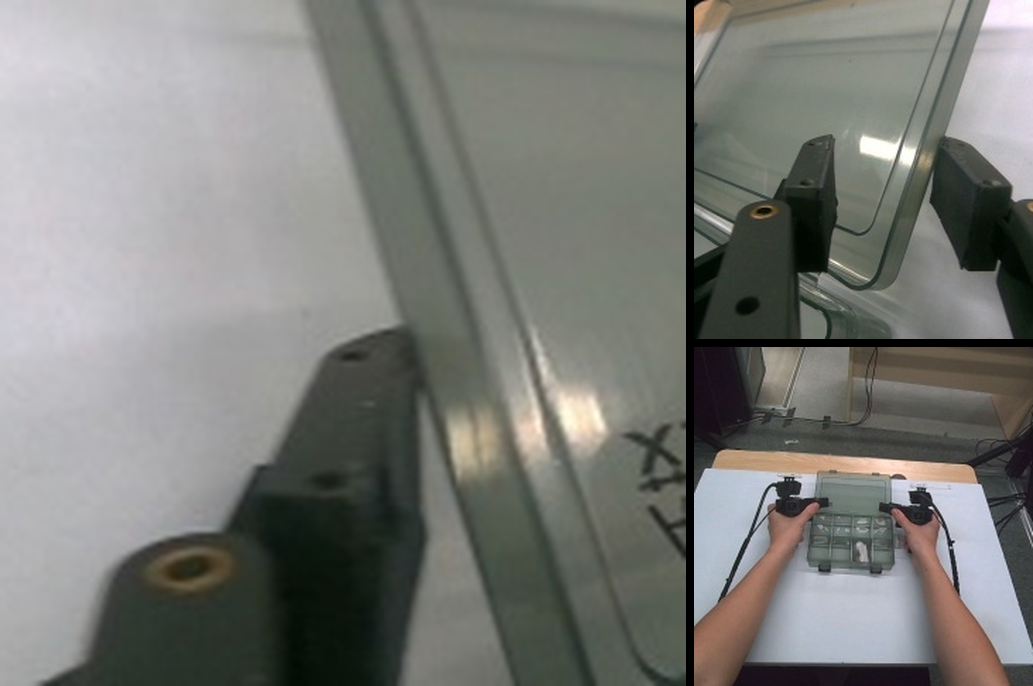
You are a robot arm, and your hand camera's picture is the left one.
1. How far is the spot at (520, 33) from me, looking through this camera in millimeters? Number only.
169
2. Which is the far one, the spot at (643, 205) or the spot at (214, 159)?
spot at (643, 205)
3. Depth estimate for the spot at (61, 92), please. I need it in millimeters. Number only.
131
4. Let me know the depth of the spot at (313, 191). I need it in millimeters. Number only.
132
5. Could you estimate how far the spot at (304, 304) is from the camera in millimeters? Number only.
127
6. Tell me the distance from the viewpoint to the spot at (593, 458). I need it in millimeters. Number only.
124
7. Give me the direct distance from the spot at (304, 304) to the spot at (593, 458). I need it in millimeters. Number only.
42
